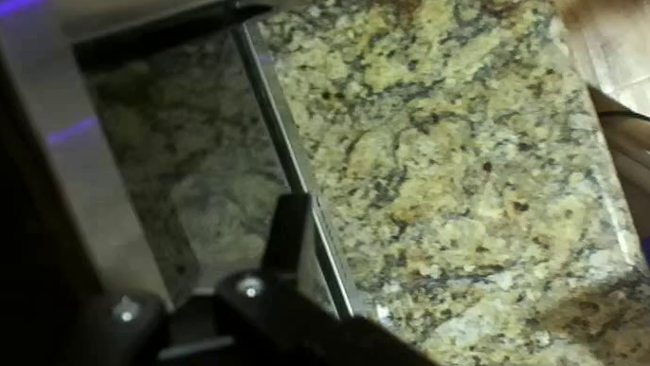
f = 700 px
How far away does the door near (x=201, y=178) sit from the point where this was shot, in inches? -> 15.9 in
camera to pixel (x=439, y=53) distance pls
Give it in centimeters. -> 39.4 cm
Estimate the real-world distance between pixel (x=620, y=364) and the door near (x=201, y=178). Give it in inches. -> 11.2 in
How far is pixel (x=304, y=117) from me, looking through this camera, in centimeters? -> 41.1 cm
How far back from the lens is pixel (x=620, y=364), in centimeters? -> 43.3 cm
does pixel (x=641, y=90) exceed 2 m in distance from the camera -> no
